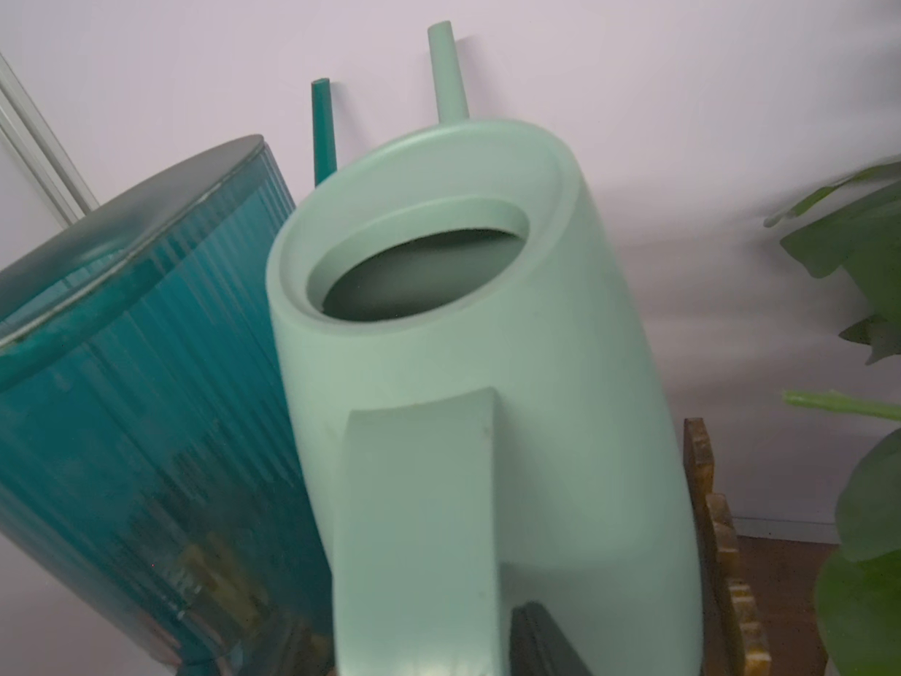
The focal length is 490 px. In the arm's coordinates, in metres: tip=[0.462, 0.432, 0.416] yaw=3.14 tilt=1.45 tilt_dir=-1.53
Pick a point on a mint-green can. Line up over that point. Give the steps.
Mint-green can: at (468, 385)
Spot straight below the gripper: (393, 634)
Offset right in the picture ≈ 0.027 m
Offset up in the picture ≈ 0.021 m
Picture right, in the arm's axes = (cos(yaw), sin(yaw)) = (cos(3.14), sin(3.14)) = (-1.000, 0.002)
Picture up, in the arm's axes = (-sin(yaw), cos(yaw)) = (-0.002, -1.000)
Move = offset right × picture right + offset up × picture up = 0.027 × (-1.000, 0.002) + 0.021 × (-0.002, -1.000) = (-0.027, -0.021) m
Target = tip + move = (0.462, 0.432) + (-0.027, -0.021) = (0.435, 0.411) m
Distance to move = √((-0.027)² + (-0.021)²) = 0.034 m
Already lined up (within 0.02 m)? 0.034 ≥ 0.02, so no
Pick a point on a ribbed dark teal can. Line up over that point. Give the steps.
Ribbed dark teal can: at (95, 399)
Spot straight below the gripper: (393, 634)
Offset right in the picture ≈ -0.074 m
Offset up in the picture ≈ 0.055 m
Picture right, in the arm's axes = (cos(yaw), sin(yaw)) = (cos(3.14), sin(3.14)) = (-1.000, 0.002)
Picture up, in the arm's axes = (-sin(yaw), cos(yaw)) = (-0.002, -1.000)
Move = offset right × picture right + offset up × picture up = -0.074 × (-1.000, 0.002) + 0.055 × (-0.002, -1.000) = (0.074, -0.055) m
Target = tip + move = (0.462, 0.432) + (0.074, -0.055) = (0.536, 0.377) m
Distance to move = √(0.074² + (-0.055)²) = 0.092 m
Already lined up (within 0.02 m)? 0.092 ≥ 0.02, so no
